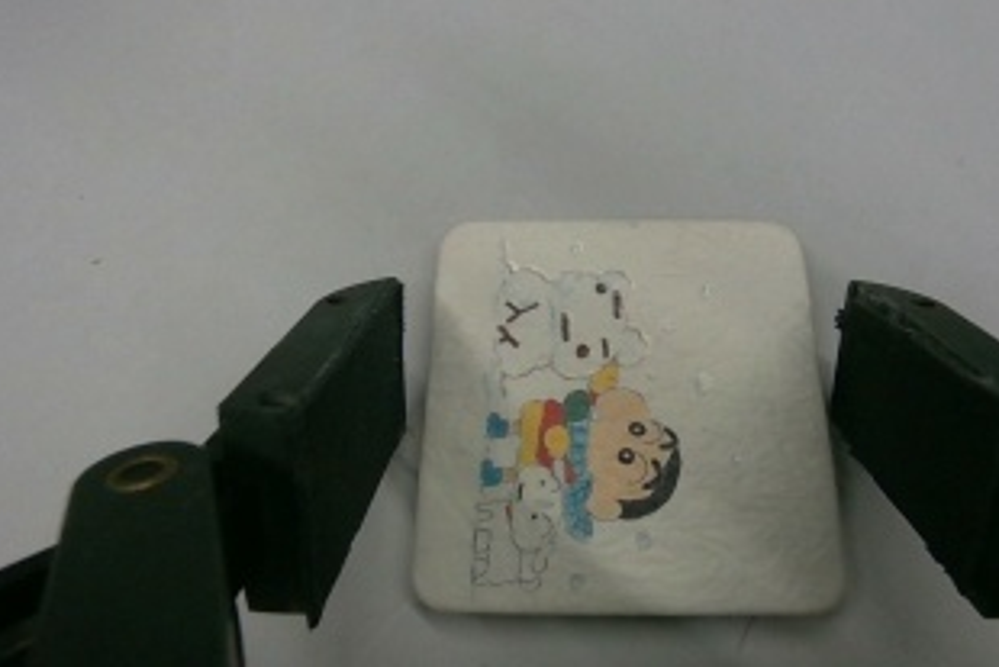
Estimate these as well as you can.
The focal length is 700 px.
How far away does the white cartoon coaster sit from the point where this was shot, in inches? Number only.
3.8
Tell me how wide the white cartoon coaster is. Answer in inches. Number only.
2.1
